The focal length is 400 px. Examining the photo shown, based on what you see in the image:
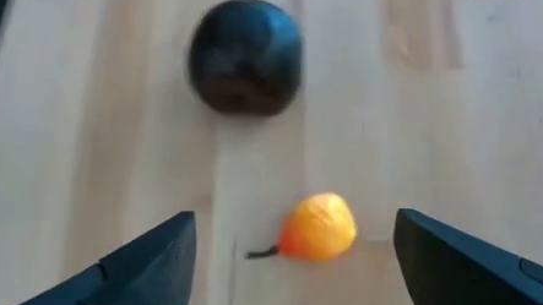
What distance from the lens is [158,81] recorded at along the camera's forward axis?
227 millimetres

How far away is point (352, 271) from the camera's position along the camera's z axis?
0.183 metres

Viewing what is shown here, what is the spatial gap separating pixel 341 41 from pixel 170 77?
0.099 m

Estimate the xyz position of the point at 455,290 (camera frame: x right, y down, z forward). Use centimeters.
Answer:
(3.7, 2.8, 7.9)

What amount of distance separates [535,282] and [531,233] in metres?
0.144

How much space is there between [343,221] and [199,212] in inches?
2.84

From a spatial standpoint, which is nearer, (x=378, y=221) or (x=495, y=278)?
(x=495, y=278)

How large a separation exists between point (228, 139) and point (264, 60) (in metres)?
0.052

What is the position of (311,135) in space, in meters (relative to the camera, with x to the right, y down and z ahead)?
(0.021, -0.009, 0.209)

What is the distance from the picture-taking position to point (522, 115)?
206mm

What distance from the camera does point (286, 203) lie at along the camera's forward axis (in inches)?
7.74

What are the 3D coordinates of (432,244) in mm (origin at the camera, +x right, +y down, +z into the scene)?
(35, 20, 87)

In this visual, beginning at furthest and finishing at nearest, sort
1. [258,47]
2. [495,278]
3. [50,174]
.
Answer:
[50,174]
[258,47]
[495,278]

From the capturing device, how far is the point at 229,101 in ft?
0.615

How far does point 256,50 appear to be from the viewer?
176 mm

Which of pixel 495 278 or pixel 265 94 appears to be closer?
pixel 495 278

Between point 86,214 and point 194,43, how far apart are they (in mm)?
102

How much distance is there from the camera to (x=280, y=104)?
0.631 feet

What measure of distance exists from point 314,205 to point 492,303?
0.105m

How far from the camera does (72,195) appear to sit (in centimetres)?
20.5

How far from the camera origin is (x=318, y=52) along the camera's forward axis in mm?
228

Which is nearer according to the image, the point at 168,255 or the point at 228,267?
the point at 168,255

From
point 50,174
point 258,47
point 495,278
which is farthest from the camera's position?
point 50,174
